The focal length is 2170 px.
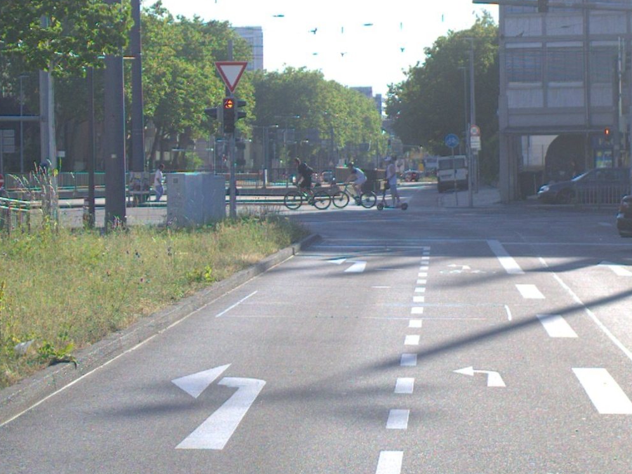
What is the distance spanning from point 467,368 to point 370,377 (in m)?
1.04

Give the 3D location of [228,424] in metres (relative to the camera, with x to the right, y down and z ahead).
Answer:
(-0.52, 1.10, 12.89)

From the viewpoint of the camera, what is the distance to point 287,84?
2003 inches

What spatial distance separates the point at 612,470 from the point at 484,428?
178 cm

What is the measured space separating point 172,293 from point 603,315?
4491 millimetres

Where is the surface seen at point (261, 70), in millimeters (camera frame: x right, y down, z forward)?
(-1288, -3877, 51026)

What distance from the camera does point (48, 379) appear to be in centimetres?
1429

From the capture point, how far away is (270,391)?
14674mm

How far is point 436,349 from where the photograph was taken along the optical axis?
1821cm

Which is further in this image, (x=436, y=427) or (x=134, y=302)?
(x=134, y=302)

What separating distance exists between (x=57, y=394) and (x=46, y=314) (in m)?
4.95

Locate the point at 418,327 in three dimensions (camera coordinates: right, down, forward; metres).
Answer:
(0.96, 0.84, 20.44)

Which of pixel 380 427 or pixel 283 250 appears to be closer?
pixel 380 427

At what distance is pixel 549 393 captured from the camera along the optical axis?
48.6 feet

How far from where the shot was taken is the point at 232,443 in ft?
39.2

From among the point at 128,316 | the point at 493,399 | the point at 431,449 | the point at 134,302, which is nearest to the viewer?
the point at 431,449

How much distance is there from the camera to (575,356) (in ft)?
57.7

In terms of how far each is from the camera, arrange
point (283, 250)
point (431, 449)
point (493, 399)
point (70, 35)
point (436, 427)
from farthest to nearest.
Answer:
point (283, 250)
point (70, 35)
point (493, 399)
point (436, 427)
point (431, 449)

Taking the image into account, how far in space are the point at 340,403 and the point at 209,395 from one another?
3.21 feet

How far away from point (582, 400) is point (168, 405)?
2749mm

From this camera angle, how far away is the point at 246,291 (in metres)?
26.0

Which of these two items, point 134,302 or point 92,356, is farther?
point 134,302

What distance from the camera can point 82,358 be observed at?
15.4 m
